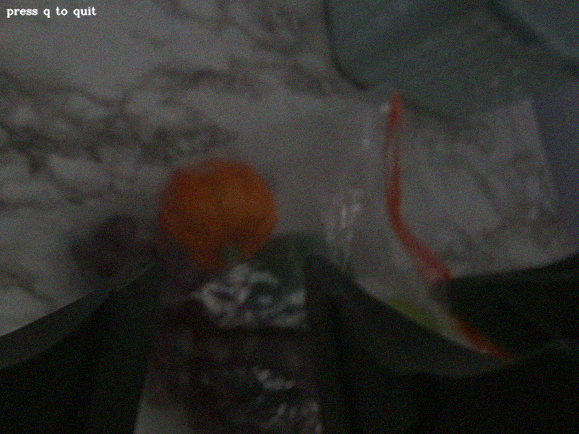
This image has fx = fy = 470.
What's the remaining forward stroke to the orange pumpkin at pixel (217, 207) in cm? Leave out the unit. 9.4
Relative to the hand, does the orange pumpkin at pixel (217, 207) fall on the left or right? left
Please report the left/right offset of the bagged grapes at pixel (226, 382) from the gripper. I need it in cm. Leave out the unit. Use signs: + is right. -0.8
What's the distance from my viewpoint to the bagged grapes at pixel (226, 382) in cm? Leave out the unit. 24.9
